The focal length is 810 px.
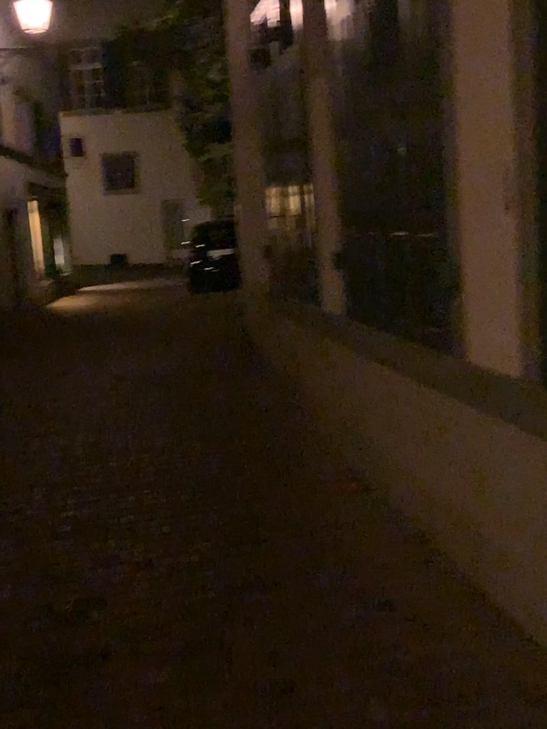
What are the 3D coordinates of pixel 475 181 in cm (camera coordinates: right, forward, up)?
(71, 281, 65)

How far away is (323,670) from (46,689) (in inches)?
35.3

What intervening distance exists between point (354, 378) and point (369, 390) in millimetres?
172

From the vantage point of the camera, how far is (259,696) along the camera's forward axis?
251 cm

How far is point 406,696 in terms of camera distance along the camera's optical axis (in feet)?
7.97

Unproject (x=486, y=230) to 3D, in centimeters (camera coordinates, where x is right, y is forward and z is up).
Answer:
(75, 281, 47)

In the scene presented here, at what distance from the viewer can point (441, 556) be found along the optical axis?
3.32 metres

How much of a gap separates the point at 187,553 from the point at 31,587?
66 cm

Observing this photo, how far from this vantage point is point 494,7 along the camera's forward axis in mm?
2596

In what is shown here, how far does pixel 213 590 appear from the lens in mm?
3250

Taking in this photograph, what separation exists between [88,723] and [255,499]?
1.79 metres

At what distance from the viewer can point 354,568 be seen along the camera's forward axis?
3326 mm

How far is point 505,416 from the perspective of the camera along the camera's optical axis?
2.78 m

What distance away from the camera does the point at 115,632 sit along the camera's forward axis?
300 cm

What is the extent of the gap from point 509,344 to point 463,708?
3.85ft

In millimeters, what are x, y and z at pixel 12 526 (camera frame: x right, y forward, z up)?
(-1286, 4072, -798)

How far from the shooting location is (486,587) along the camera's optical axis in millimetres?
2933
